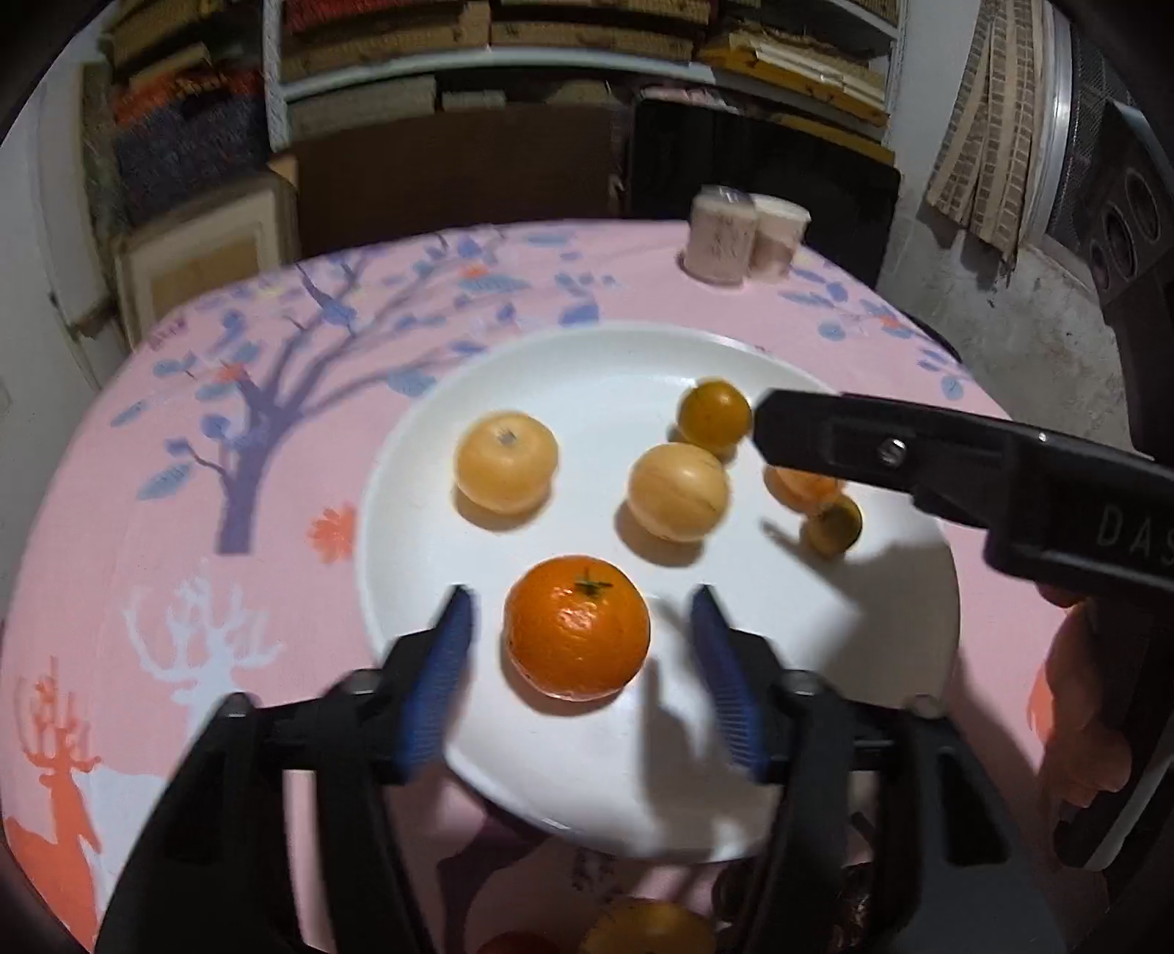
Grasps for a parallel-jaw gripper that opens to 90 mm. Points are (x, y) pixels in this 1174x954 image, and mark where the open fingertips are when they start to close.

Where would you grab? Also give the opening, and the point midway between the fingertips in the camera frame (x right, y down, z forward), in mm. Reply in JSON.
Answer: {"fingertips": [[475, 634], [671, 666]], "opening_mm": 67, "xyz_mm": [-3, 56, 143]}

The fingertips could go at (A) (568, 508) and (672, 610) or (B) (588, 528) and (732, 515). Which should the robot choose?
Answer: B

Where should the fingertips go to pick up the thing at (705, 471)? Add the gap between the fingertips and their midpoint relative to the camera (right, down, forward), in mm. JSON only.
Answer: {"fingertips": [[598, 498], [736, 547]], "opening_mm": 61, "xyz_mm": [35, 16, 182]}

